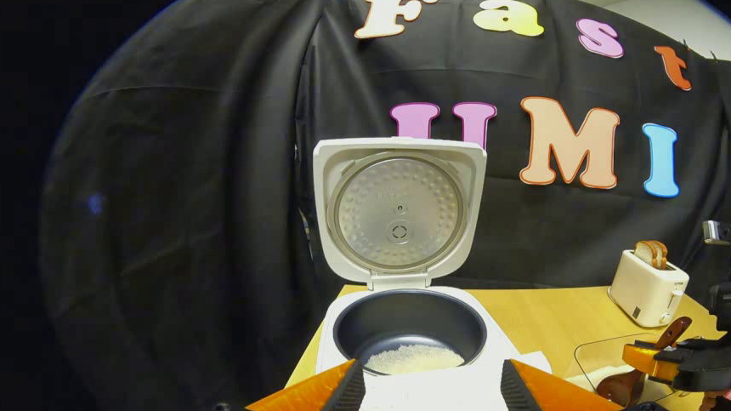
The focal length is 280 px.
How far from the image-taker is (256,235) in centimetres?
69.0

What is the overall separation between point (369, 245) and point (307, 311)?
0.549 meters

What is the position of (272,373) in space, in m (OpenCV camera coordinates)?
(-0.338, 0.561, 0.672)

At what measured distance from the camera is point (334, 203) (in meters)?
0.369

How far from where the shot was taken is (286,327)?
2.410ft

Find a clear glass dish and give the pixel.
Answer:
[614,357]

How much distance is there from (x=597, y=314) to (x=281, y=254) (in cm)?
86.5

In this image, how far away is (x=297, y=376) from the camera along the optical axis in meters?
0.365

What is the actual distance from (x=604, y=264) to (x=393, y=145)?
765mm

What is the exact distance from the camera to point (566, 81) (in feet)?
1.822

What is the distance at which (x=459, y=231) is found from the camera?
15.03 inches

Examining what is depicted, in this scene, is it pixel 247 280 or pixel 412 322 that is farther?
pixel 247 280

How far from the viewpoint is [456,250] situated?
15.36 inches

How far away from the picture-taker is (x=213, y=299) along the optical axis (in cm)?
56.1

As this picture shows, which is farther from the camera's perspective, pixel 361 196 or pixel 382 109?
pixel 382 109

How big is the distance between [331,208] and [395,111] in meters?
0.504

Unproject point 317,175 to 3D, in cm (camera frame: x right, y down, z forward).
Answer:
(-6.4, -4.5, 35.0)

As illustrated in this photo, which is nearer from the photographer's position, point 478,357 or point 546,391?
point 546,391
